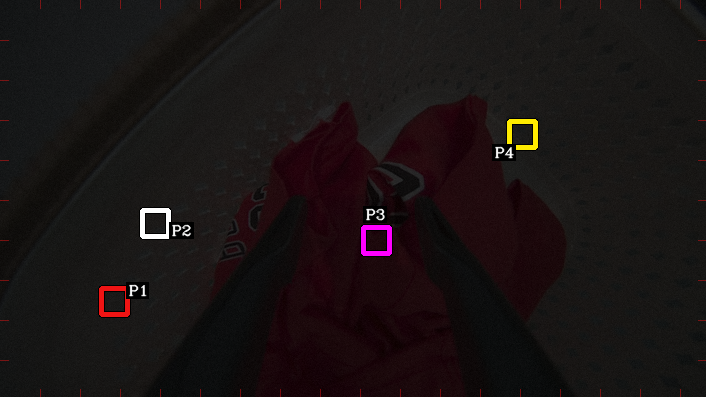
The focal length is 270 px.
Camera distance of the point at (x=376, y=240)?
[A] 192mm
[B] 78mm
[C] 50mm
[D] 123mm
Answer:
D
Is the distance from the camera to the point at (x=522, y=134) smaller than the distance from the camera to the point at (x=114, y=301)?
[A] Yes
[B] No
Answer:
B
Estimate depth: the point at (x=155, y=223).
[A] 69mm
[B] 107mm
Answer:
B
